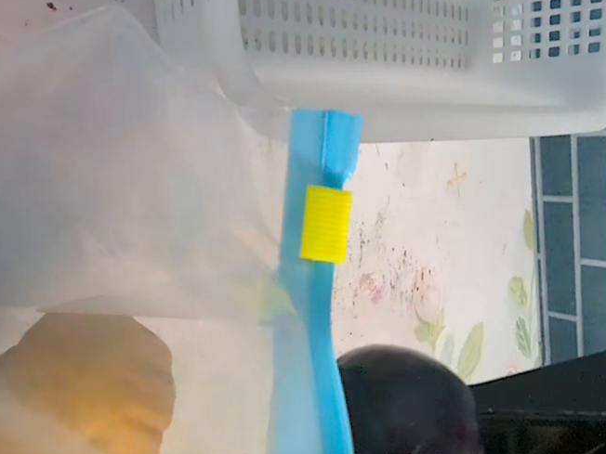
**Question:** Checking: how far is the spot at <322, 16> from my camera right now? (in centimetres) A rough figure will do.
**Answer:** approximately 39 centimeters

**Question:** Checking: how far is the spot at <534, 28> from my camera right now? (in centimetres) A rough figure will do.
**Answer:** approximately 47 centimeters

**Question:** Checking: how far is the spot at <467, 264> from my camera right now? (in centimetres) A rough figure will do.
**Answer:** approximately 52 centimeters

**Question:** Checking: how far is the spot at <414, 260> from my camera right now? (in centimetres) A rough figure will do.
**Answer:** approximately 47 centimeters

**Question:** Checking: how far is the spot at <289, 38> from my camera right now? (in centimetres) A rough figure will do.
**Answer:** approximately 37 centimeters

